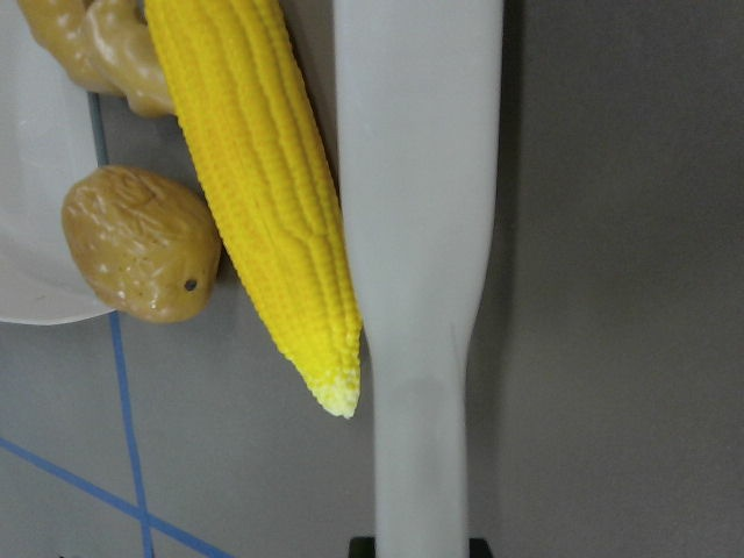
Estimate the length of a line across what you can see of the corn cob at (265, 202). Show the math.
True span ≈ 4.6 cm
Opposite edges: (215, 218), (332, 183)
Span in the image = √((332 - 215)² + (218 - 183)²) = 122 px
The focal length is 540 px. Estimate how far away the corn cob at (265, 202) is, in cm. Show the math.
Distance from the camera = focal length × true span / span in the image = 540 × 4.6 / 122 = 20.4 cm
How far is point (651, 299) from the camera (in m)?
0.167
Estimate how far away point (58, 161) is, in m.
0.333
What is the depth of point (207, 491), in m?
0.322
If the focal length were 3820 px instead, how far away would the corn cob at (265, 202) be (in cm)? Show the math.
Distance from the camera = focal length × true span / span in the image = 3820 × 4.6 / 122 = 144.0 cm
